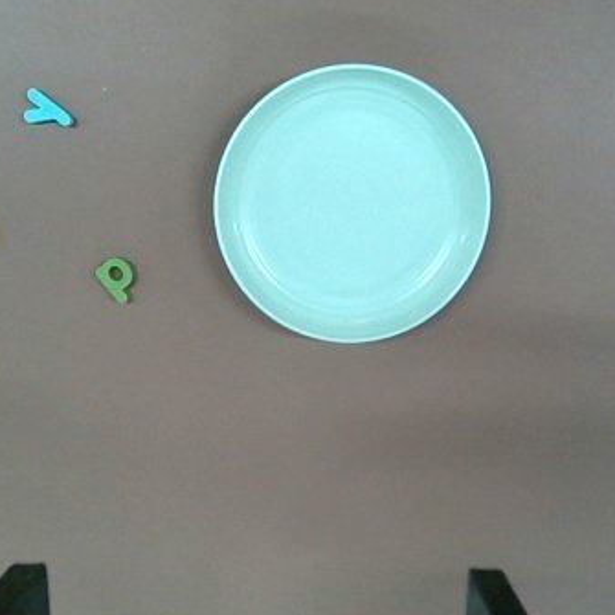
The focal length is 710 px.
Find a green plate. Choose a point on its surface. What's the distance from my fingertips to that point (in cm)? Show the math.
Where the fingertips would meet: at (264, 584), depth ~ 16.4 cm
Green plate: at (353, 204), depth ~ 52.8 cm
Ahead = object depth - fingertip depth = 52.8 - 16.4 = 36.4 cm
Right of the fingertips ~ 4.2 cm
Down from the fingertips ~ -15.0 cm
Straight-line distance = sqrt(ahead**2 + right**2 + down**2) = sqrt(36.4**2 + 4.2**2 + (-15.0)**2) = 39.6 cm
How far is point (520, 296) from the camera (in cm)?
55.5
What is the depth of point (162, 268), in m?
0.54
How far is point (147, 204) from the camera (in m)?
0.53
